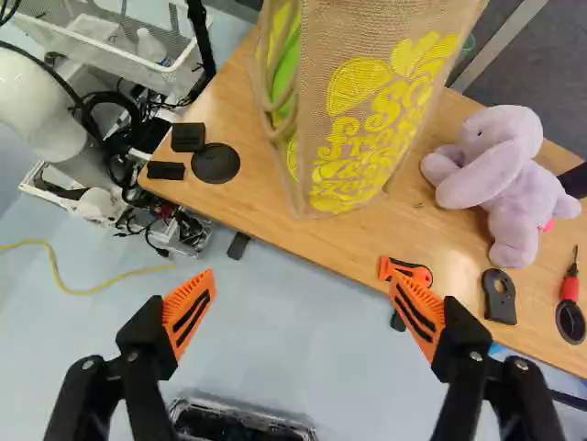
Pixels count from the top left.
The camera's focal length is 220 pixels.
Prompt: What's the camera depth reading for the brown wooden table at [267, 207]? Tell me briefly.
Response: Along the camera's viewing axis, the brown wooden table at [267, 207] is 43.2 cm out.

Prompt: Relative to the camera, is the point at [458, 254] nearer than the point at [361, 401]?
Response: Yes.

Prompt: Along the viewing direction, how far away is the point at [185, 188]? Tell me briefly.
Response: The distance between the lens and the point at [185, 188] is 41.9 cm.

